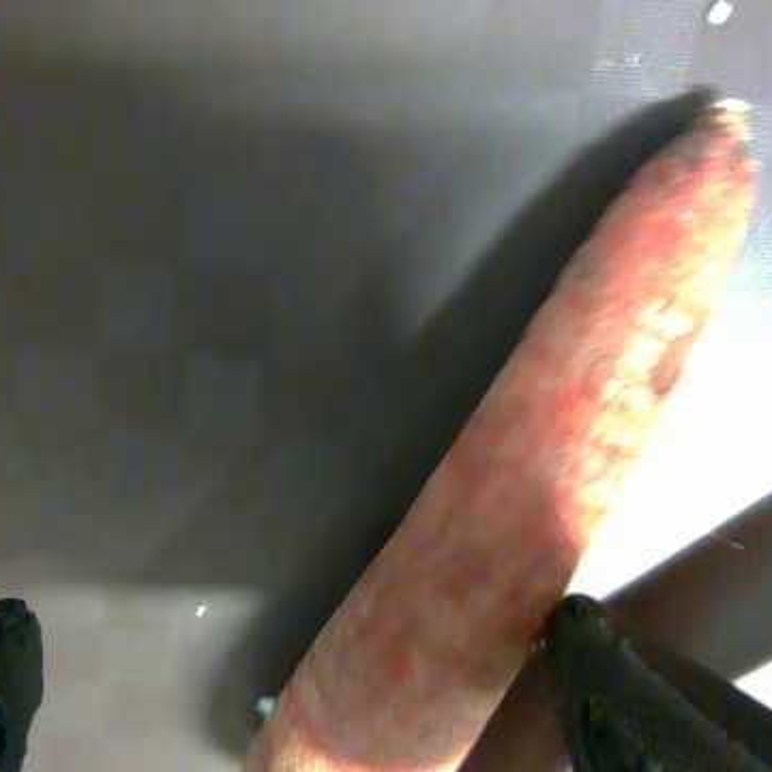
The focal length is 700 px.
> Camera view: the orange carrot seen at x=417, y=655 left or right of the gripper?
right
